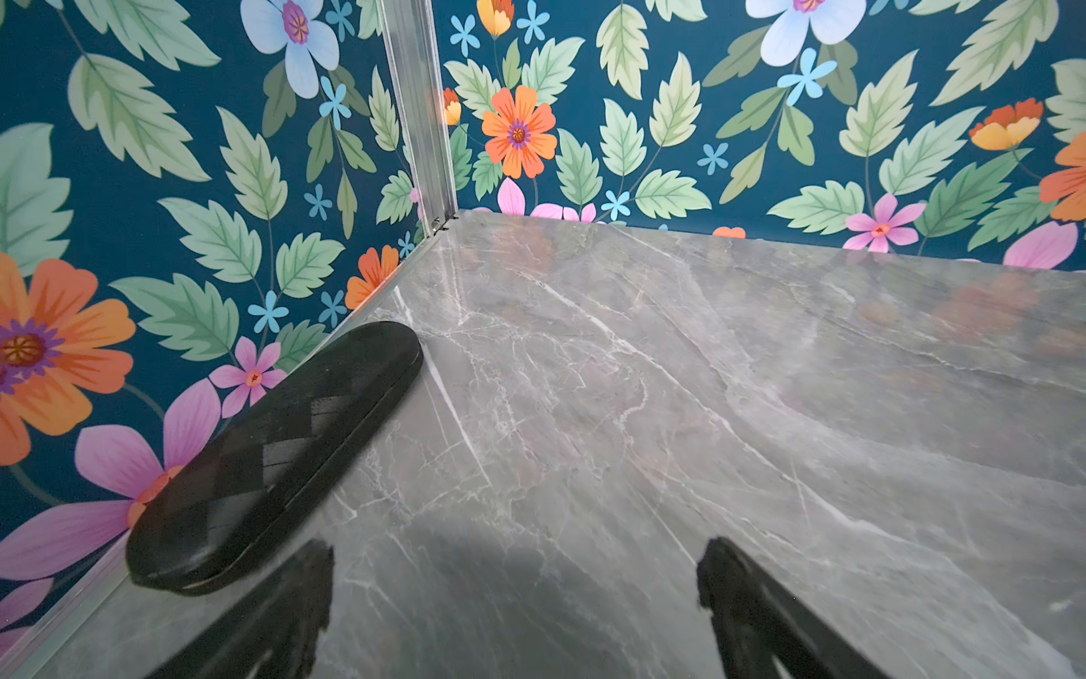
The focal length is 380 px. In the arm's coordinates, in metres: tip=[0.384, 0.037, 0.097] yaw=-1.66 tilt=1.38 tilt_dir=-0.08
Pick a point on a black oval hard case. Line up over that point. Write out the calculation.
Black oval hard case: pixel (275, 459)
Going straight down, the gripper lands at: (531, 665)
Offset right in the image ~ -0.118 m
Offset up in the image ~ 0.065 m
Image right, in the arm's axes = (cos(yaw), sin(yaw)) = (cos(-1.66), sin(-1.66)) = (-0.089, -0.996)
Image up, in the arm's axes = (-sin(yaw), cos(yaw)) = (0.996, -0.089)
Move = offset right * image right + offset up * image up = -0.118 * (-0.089, -0.996) + 0.065 * (0.996, -0.089) = (0.075, 0.112) m
Target = tip + move = (0.384, 0.037) + (0.075, 0.112) = (0.459, 0.149) m
Length of the move = sqrt(0.075**2 + 0.112**2) = 0.135 m
Lined up already (within 0.02 m)? 0.135 >= 0.02, so no
